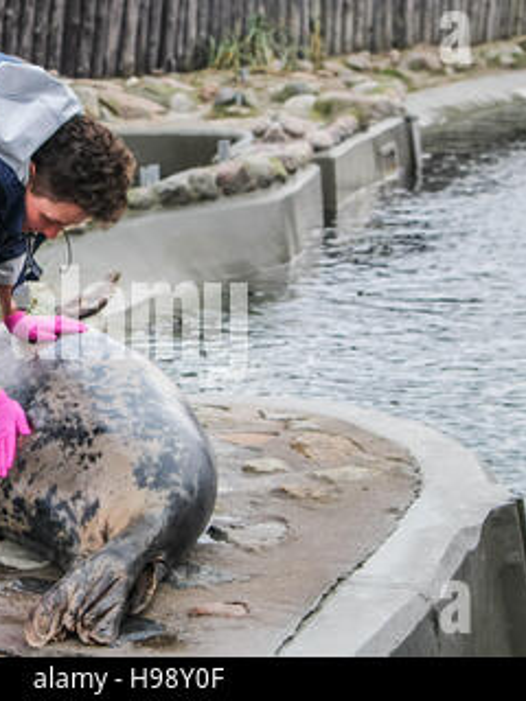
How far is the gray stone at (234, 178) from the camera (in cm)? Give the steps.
Edge pixels: (215, 179), (252, 179)
True span: about 24.2 cm
Apparent span = 252 - 215 = 37 px
Focal length: about 1570 px
Depth = focal length * true span / apparent span = 1570 * 24.2 / 37 = 1026.9 cm
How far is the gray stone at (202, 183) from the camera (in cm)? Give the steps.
Edge pixels: (204, 167), (204, 199)
True span: about 20.9 cm
Apparent span = 199 - 167 = 32 px
Depth = focal length * true span / apparent span = 1570 * 20.9 / 32 = 1025.4 cm
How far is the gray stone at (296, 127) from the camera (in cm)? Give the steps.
Edge pixels: (280, 117), (316, 129)
True span: about 30.7 cm
Apparent span = sqrt((316 - 280)^2 + (129 - 117)^2) = 38 px
Depth = focal length * true span / apparent span = 1570 * 30.7 / 38 = 1268.4 cm
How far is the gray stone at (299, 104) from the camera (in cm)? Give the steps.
Edge pixels: (283, 104), (314, 104)
True span: about 28.4 cm
Apparent span = 314 - 283 = 31 px
Depth = focal length * true span / apparent span = 1570 * 28.4 / 31 = 1438.3 cm
